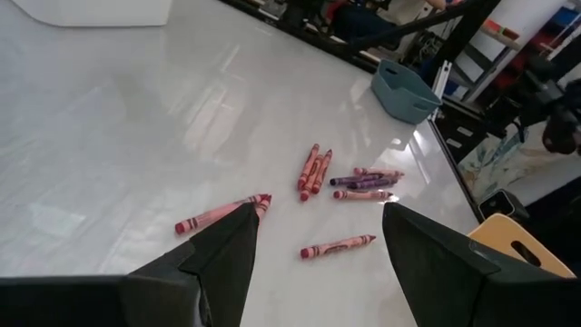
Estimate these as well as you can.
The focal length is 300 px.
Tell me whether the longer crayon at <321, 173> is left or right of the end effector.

right

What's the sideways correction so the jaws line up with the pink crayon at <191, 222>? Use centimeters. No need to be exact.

9 cm left

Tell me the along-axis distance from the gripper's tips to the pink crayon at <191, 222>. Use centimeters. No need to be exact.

around 11 cm

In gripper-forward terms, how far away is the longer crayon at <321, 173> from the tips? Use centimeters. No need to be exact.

around 24 cm

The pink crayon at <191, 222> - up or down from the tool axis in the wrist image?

down

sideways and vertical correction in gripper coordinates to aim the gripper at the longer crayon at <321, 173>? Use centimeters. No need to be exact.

2 cm right, then 8 cm down

